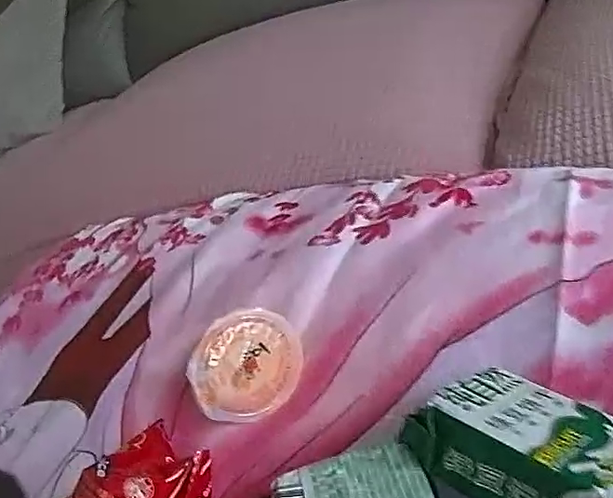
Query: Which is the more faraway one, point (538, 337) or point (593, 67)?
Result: point (593, 67)
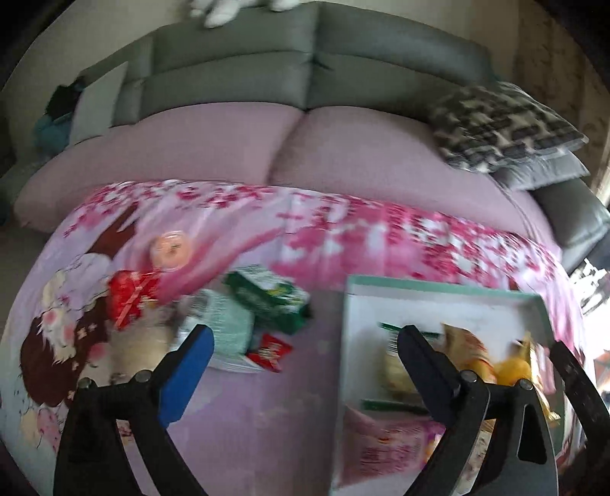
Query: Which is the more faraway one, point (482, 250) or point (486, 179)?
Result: point (486, 179)
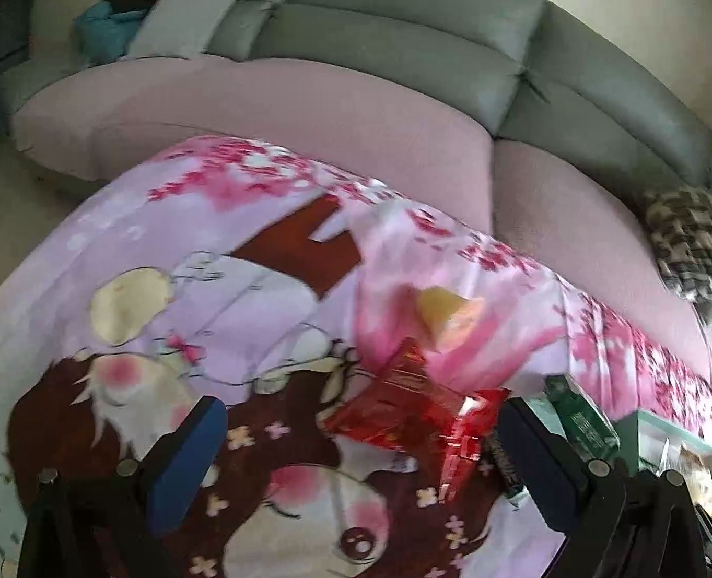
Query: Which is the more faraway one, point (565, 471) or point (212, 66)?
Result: point (212, 66)
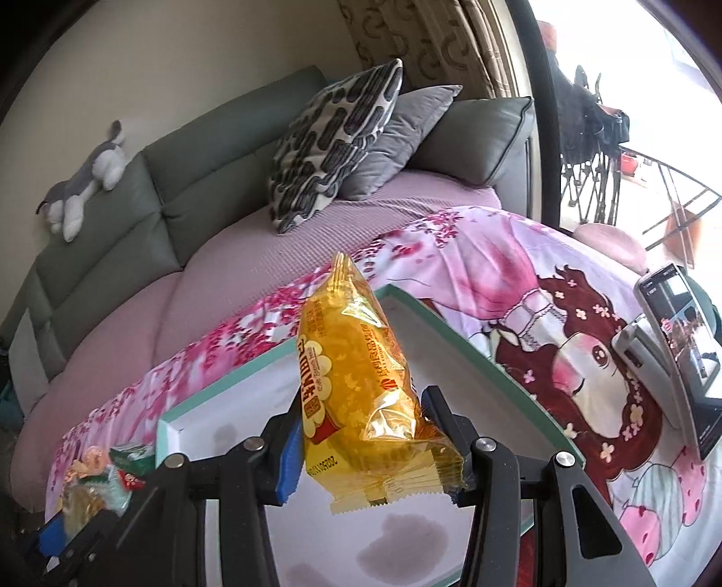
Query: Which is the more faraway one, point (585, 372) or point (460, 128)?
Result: point (460, 128)
